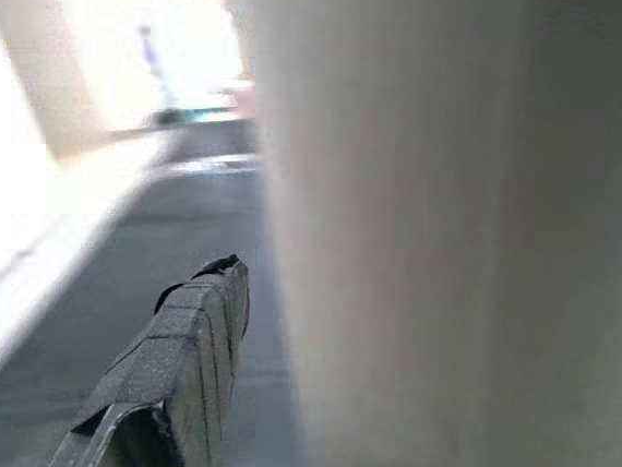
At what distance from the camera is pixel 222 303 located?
85 millimetres

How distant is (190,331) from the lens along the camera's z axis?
0.072m

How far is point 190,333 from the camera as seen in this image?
0.072m

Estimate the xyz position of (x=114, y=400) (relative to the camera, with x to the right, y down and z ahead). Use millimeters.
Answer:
(-27, 23, 62)

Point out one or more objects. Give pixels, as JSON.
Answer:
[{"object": "leg", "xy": [457, 232]}]

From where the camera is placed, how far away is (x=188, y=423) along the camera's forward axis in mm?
66

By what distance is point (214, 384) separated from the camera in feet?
0.250

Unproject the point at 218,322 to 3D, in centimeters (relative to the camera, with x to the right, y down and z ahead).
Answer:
(-1.7, 1.6, 8.2)

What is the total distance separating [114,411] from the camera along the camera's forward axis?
61 millimetres

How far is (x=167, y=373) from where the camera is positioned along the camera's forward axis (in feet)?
0.213

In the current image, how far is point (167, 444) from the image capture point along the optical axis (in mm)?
63

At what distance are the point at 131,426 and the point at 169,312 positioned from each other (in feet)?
0.069
